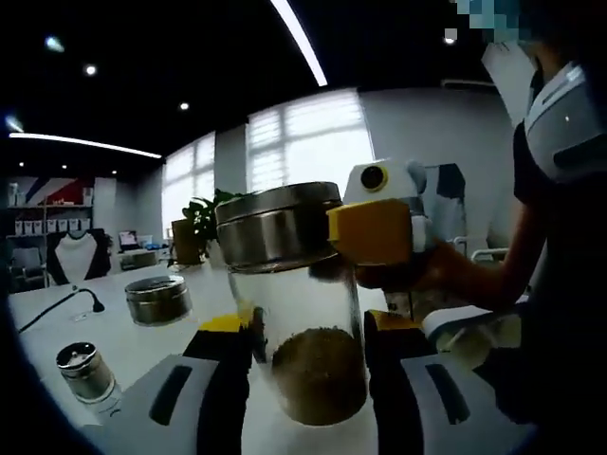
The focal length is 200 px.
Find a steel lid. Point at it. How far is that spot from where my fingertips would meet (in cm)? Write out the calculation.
Where the fingertips would meet: at (305, 302), depth ≈ 12.4 cm
Steel lid: at (287, 196), depth ≈ 6.9 cm
Ahead = object depth − fingertip depth = 6.9 − 12.4 = -5.5 cm
Right of the fingertips ≈ -0.5 cm
Down from the fingertips ≈ -6.1 cm
Total distance = √(ahead² + right² + down²) = √((-5.5)² + (-0.5)² + (-6.1)²) = 8.2 cm
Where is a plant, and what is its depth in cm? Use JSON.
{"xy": [199, 212], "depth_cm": 85.6}
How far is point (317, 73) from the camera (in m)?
1.752
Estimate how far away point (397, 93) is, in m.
1.993
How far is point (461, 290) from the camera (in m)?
0.170
